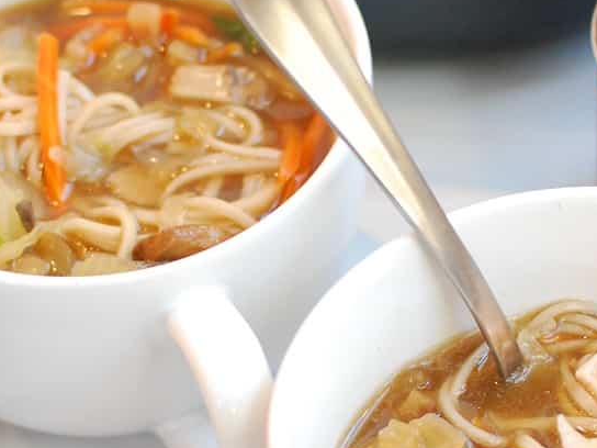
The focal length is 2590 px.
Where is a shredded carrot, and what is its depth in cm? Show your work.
Position in the image: (49, 118)
Edge pixels: (44, 34), (56, 204)
Span in the image = √((56 - 44)² + (204 - 34)²) = 170 px
Real span ≈ 3.7 cm
Distance = focal length × real span / span in the image = 2590 × 3.7 / 170 = 56.4 cm
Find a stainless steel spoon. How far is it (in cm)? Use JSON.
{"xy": [352, 109], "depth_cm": 52.6}
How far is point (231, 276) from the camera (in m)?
0.51
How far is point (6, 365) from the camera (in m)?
0.52
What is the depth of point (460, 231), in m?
0.51
